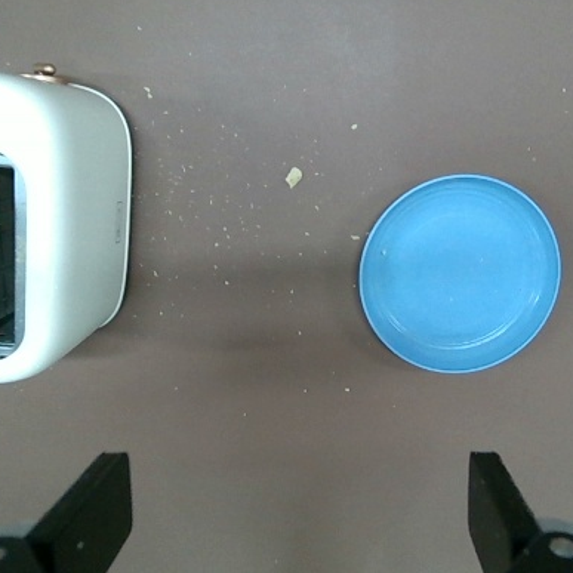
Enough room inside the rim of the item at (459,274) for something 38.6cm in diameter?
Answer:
No
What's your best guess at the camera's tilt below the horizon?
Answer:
76°
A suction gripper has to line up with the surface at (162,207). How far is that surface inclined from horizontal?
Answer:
0°
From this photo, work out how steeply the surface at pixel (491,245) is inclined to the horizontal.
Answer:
3°
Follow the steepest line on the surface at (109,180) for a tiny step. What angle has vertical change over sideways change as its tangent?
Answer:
90°
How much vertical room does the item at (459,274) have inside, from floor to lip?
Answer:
1.6cm
